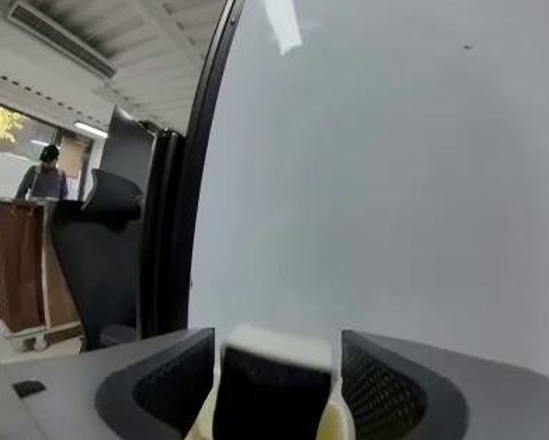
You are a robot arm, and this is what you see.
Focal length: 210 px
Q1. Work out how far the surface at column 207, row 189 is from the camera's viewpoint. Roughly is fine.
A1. 6 in

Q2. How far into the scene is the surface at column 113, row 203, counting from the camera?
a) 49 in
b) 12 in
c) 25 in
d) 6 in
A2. c

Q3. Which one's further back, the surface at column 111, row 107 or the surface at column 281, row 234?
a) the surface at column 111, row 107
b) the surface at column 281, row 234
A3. a

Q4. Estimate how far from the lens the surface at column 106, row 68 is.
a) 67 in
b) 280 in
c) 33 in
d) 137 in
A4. a

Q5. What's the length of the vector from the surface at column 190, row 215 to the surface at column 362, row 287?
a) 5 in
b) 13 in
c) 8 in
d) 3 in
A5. a

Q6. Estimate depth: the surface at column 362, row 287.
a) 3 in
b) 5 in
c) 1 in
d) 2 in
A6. b

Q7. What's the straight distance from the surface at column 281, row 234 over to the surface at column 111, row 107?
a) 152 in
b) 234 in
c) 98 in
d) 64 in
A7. a

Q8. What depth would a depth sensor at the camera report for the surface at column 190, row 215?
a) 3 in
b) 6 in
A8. b

